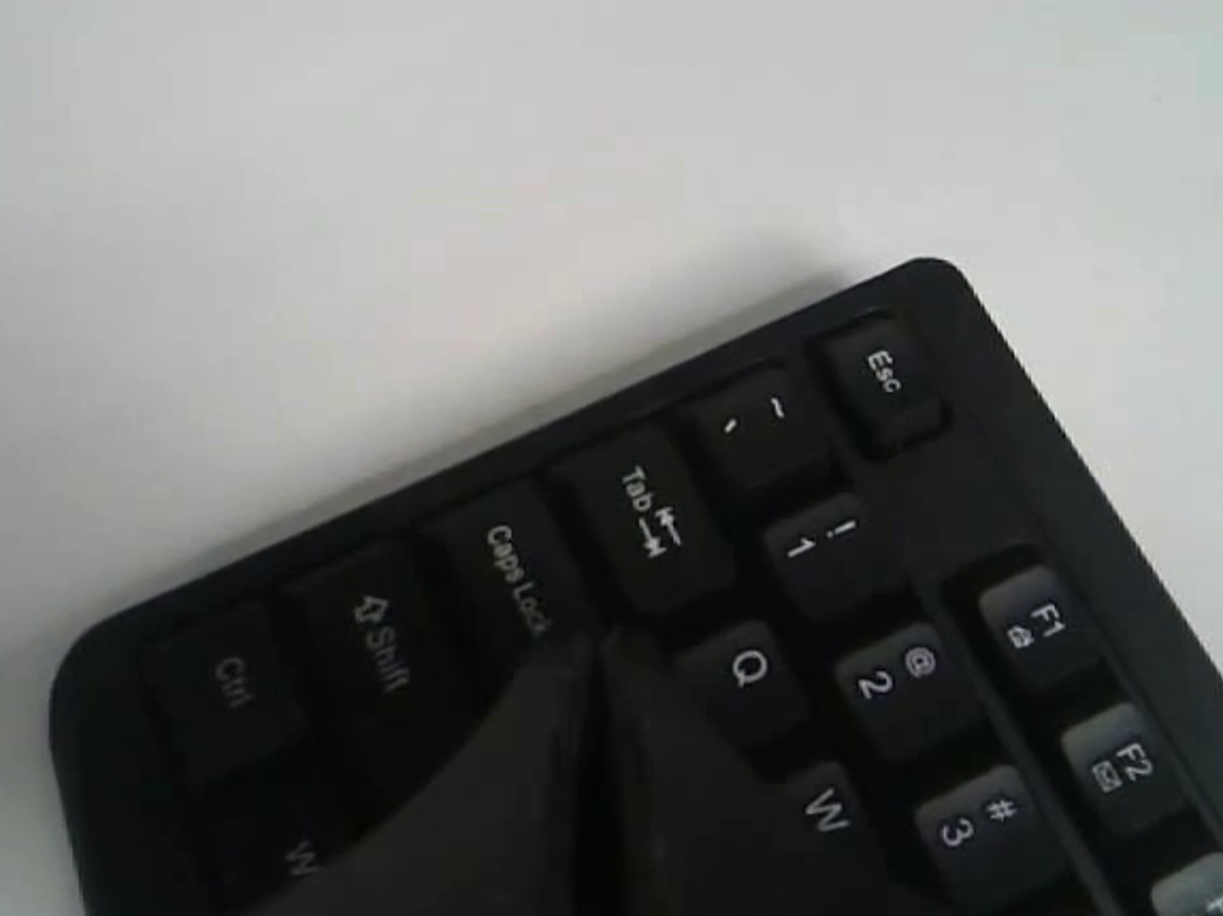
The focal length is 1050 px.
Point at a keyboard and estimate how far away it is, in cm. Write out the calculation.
Position in the image: (844, 512)
Edge pixels: (82, 641), (1194, 641)
Size in pixels = 1194 - 82 = 1112 px
True size ~ 14.4 cm
Depth = focal length * true size / size in pixels = 1050 * 14.4 / 1112 = 13.6 cm
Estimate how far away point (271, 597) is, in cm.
13.8
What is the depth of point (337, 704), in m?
0.132
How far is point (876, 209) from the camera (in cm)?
17.6
